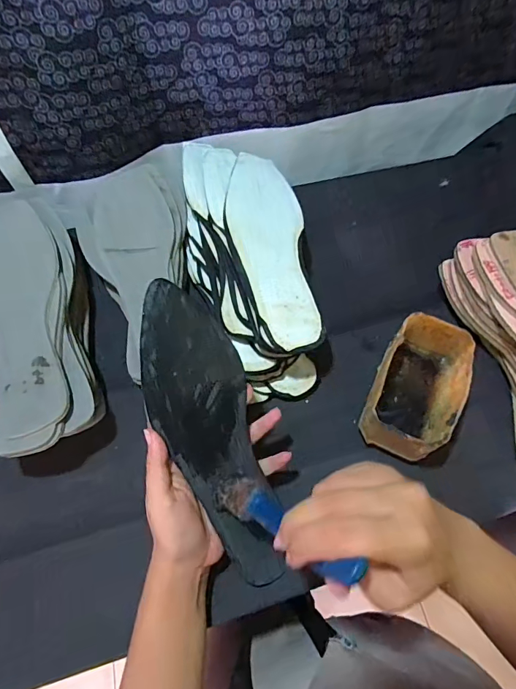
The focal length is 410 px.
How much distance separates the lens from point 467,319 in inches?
17.70

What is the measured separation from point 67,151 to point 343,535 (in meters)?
0.631

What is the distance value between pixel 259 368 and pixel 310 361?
0.063 meters

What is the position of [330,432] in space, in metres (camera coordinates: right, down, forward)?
(0.076, 0.092, 0.432)

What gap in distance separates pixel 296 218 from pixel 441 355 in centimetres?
21.9

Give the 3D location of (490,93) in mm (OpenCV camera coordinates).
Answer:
(433, -468, 771)

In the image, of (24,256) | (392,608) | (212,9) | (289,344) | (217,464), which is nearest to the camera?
(392,608)

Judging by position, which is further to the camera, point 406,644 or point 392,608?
point 406,644

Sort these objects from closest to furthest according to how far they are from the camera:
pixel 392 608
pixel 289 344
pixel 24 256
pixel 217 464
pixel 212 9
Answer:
pixel 392 608 < pixel 217 464 < pixel 289 344 < pixel 24 256 < pixel 212 9

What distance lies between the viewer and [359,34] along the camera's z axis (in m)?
0.621

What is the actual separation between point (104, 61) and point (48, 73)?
0.072 metres

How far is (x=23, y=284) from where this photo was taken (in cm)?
42.1

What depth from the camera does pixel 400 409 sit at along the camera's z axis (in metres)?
0.425

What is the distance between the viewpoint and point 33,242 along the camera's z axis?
434 mm

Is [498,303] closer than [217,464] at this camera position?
No

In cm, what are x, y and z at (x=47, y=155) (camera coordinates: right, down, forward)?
(-30.5, -27.3, 59.8)

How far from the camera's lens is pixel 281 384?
0.427 m

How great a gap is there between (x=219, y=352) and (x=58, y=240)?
244 mm

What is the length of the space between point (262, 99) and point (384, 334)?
44.8cm

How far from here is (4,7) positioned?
0.457 m

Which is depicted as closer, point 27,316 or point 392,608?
point 392,608

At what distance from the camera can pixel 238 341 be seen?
0.412 meters

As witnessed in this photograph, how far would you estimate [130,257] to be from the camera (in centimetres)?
45.8
